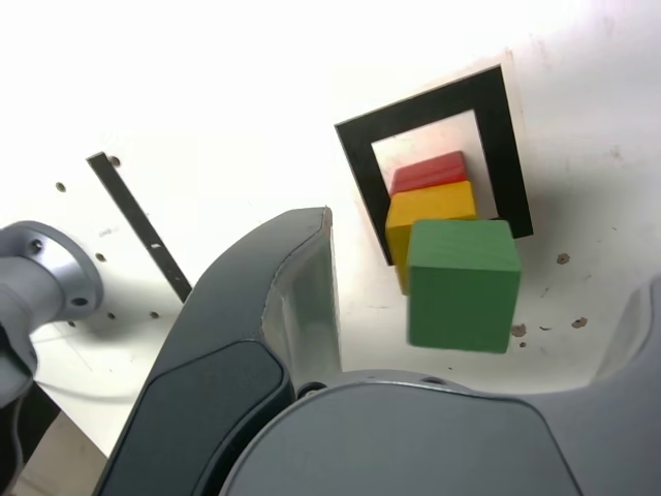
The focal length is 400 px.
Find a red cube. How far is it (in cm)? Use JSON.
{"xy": [429, 172], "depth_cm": 22.9}
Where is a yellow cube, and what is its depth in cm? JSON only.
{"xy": [426, 212], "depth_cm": 19.2}
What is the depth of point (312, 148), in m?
0.26
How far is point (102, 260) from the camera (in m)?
0.35
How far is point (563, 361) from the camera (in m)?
0.30
